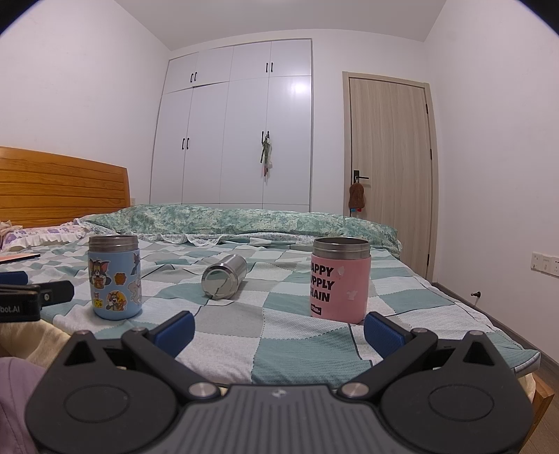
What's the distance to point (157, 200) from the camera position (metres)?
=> 2.571m
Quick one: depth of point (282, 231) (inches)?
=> 45.5in
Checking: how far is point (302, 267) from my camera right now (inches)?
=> 27.5in
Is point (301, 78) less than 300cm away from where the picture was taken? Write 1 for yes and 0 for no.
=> 1
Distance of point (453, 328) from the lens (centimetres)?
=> 25.9cm
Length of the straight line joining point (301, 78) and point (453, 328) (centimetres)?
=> 264.9cm
